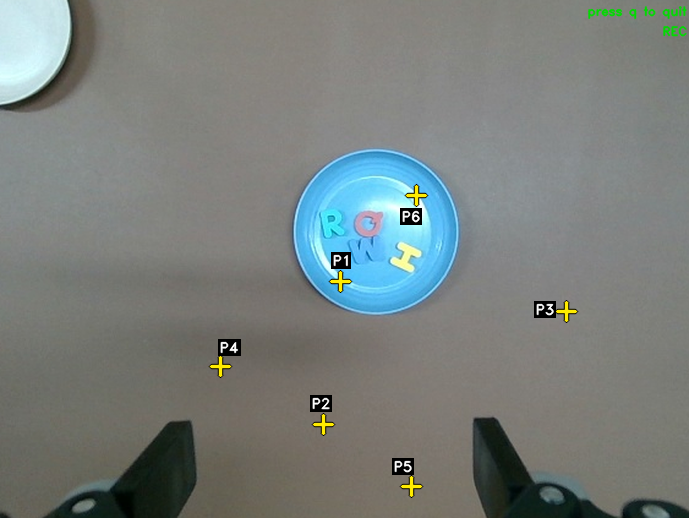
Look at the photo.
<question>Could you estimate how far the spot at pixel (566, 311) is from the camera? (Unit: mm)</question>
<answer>The camera is 582 mm from the spot at pixel (566, 311).</answer>
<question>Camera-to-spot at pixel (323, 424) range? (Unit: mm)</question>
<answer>Somewhere near 612 mm.</answer>
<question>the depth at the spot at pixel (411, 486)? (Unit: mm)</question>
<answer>I'd estimate 611 mm.</answer>
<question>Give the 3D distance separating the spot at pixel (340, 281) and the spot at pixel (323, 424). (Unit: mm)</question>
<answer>roughly 188 mm</answer>
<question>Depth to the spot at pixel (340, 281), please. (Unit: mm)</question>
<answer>About 588 mm from the camera.</answer>
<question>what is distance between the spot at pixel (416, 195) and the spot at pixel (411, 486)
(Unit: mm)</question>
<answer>Approximately 375 mm.</answer>
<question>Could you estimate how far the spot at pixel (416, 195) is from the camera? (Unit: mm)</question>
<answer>Close to 575 mm.</answer>
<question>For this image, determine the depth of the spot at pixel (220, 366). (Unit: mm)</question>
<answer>615 mm from the camera.</answer>
